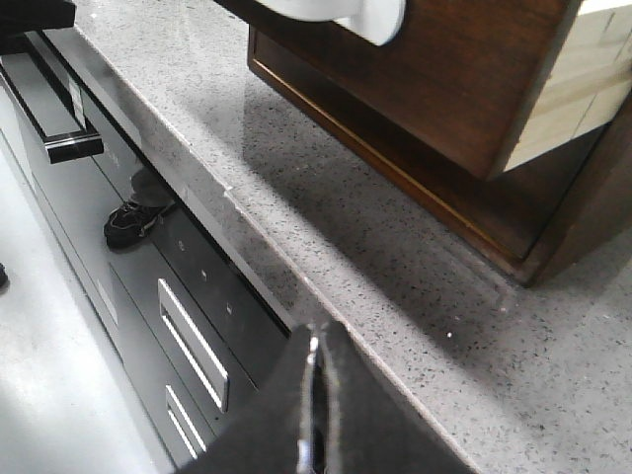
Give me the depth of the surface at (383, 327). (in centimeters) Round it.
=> ~27 centimeters
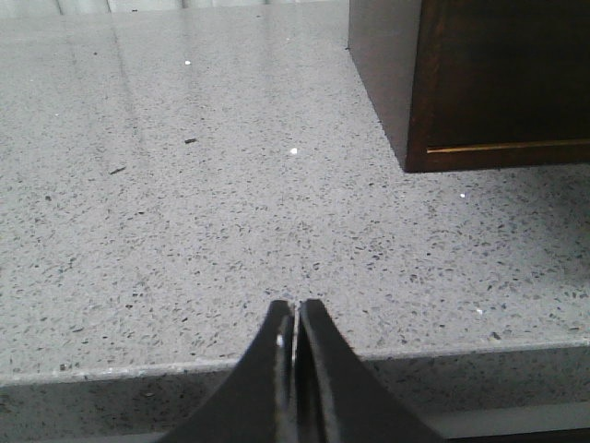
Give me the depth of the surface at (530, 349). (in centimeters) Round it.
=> ~16 centimeters
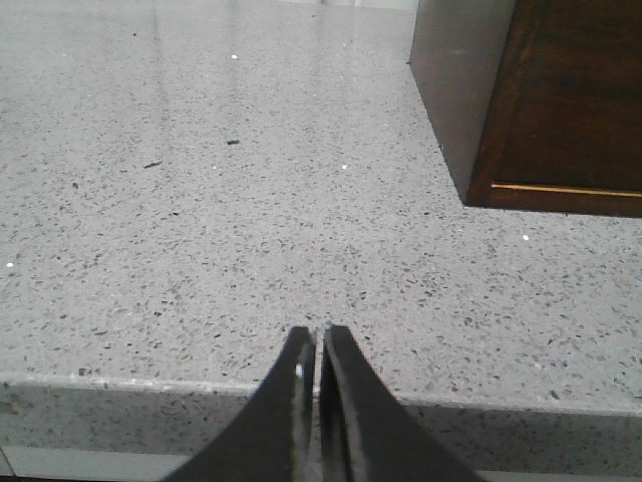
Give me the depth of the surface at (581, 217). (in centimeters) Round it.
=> ~26 centimeters
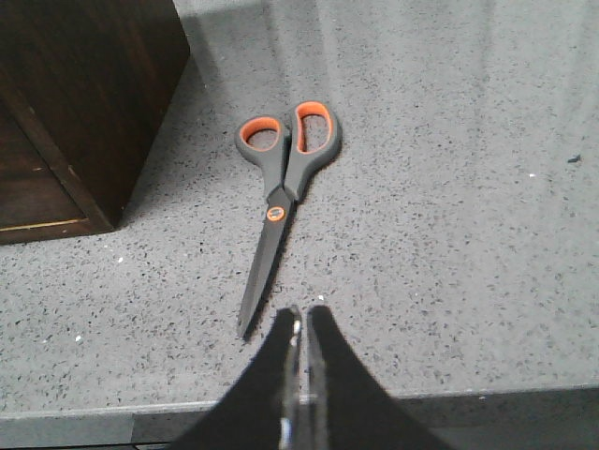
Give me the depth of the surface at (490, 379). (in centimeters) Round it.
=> ~20 centimeters
